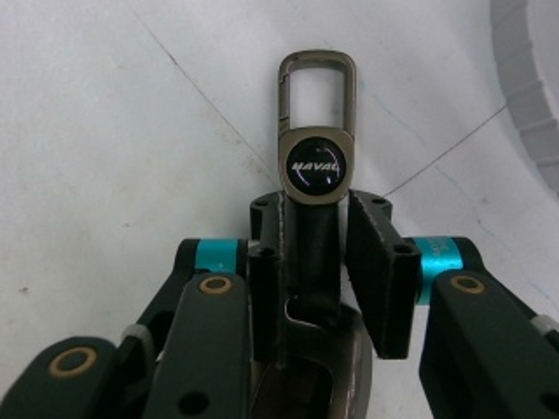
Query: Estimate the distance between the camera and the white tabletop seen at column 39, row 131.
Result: approx. 11.3 centimetres
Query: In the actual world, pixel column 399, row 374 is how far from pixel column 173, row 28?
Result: approx. 12.0 centimetres
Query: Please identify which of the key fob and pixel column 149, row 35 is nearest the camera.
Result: the key fob
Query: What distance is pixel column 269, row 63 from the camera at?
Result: approx. 10.9 centimetres
